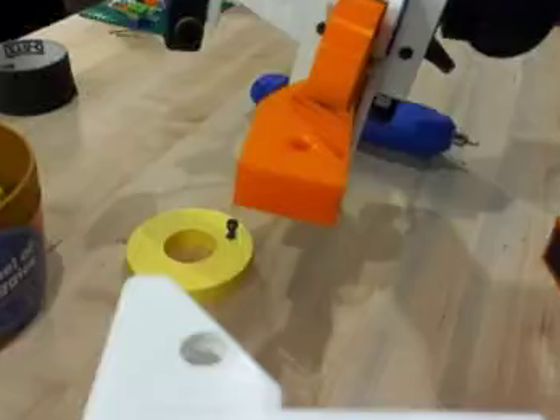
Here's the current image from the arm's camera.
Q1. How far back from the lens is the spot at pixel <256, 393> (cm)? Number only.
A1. 12.1

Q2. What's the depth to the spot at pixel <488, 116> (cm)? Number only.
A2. 62.6

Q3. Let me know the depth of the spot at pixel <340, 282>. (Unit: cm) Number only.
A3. 41.3

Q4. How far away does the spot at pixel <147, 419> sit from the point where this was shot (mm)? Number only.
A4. 112

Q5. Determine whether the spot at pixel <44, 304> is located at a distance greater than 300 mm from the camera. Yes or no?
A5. Yes.

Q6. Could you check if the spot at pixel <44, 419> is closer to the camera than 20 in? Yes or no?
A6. Yes.

